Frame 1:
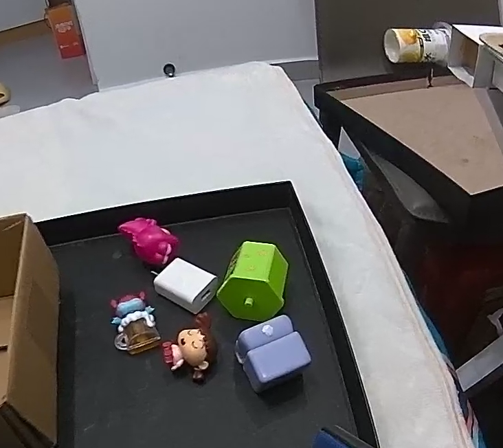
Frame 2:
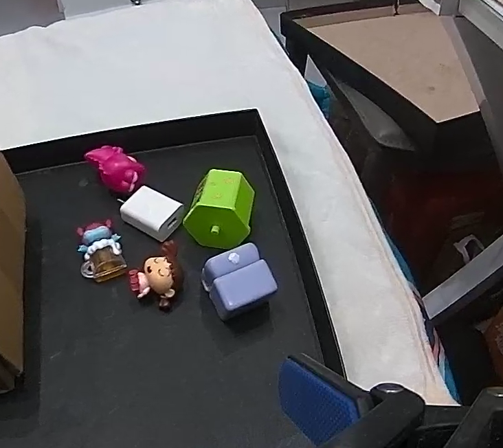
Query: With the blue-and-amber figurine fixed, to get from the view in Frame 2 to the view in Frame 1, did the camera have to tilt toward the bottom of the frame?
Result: no
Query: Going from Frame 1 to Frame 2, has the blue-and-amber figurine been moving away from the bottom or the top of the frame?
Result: the bottom
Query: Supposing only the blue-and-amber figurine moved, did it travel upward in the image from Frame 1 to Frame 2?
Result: yes
